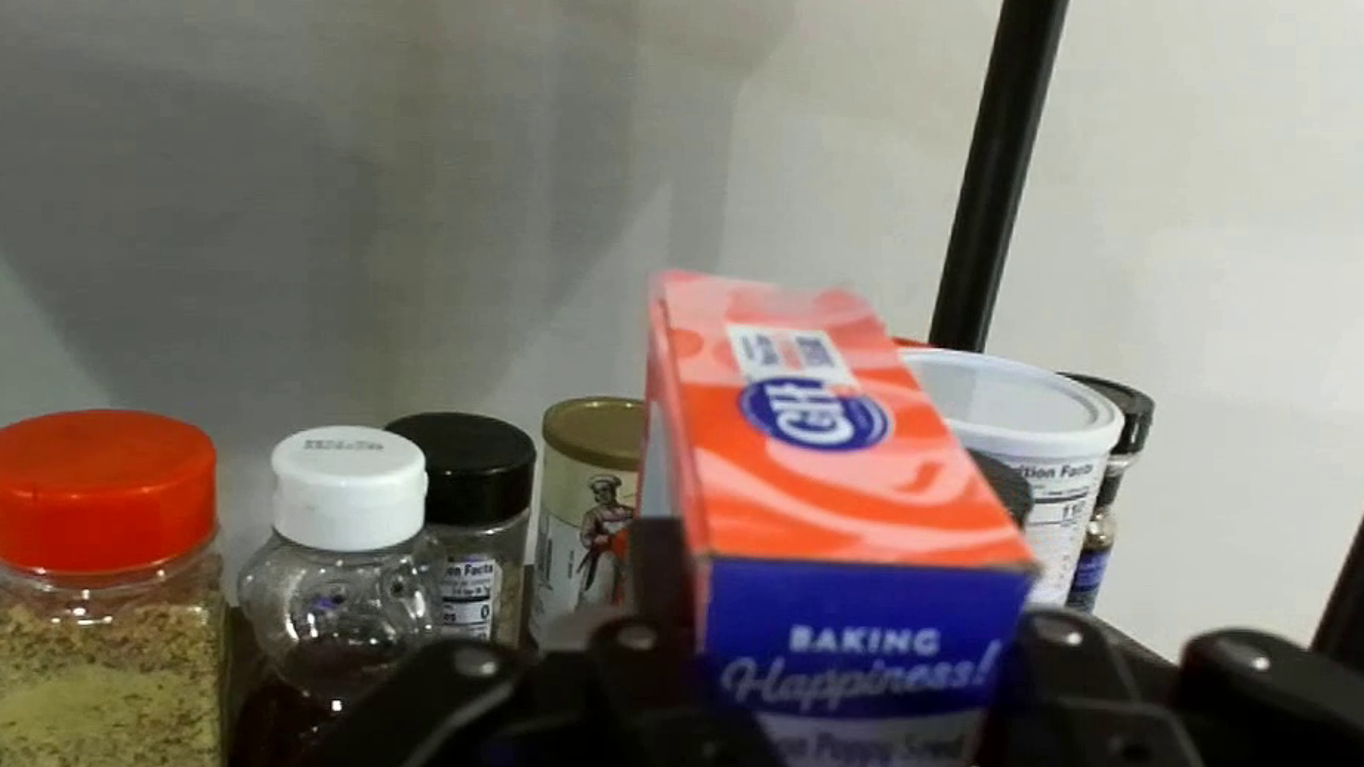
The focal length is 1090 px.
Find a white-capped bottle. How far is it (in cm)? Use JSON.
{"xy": [351, 572], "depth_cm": 27.3}
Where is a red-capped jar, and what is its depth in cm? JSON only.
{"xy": [93, 693], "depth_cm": 25.8}
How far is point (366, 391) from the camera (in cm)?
59.7
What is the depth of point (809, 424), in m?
0.143
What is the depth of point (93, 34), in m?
0.478
